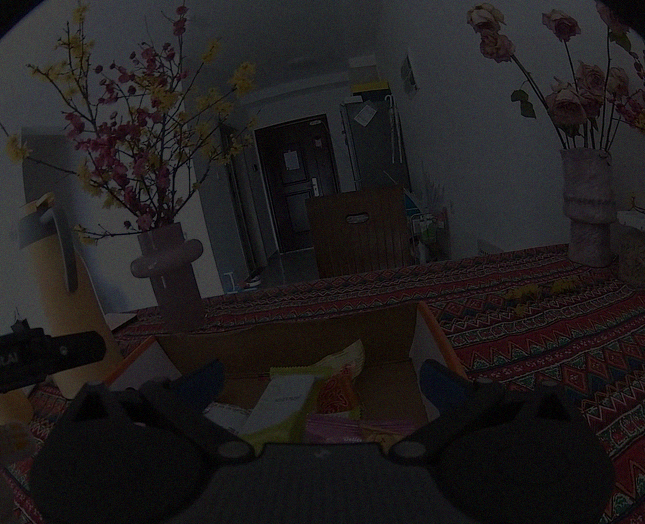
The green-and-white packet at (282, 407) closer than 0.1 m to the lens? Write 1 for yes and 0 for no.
0

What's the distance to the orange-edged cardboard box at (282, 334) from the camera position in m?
From where the picture was taken, the orange-edged cardboard box at (282, 334) is about 0.32 m away.

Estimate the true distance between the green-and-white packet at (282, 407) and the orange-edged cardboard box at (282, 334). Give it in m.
A string stretched from the green-and-white packet at (282, 407) to the orange-edged cardboard box at (282, 334) would measure 0.12 m.

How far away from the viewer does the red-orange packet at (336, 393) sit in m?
The z-distance from the camera to the red-orange packet at (336, 393) is 0.25 m.

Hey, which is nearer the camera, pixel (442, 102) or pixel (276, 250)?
Depth-wise, of pixel (442, 102) and pixel (276, 250), the nearer is pixel (442, 102).

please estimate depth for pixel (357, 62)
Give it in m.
Pixel (357, 62) lies at roughly 3.22 m from the camera.

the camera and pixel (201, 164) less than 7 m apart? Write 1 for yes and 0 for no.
1

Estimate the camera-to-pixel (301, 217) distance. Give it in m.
The z-distance from the camera to pixel (301, 217) is 4.86 m.

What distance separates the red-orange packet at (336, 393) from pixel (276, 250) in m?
A string stretched from the red-orange packet at (336, 393) to pixel (276, 250) would measure 4.60 m.

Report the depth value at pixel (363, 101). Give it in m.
The camera sees pixel (363, 101) at a depth of 2.78 m.

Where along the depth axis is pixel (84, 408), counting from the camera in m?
The depth of pixel (84, 408) is 0.06 m.

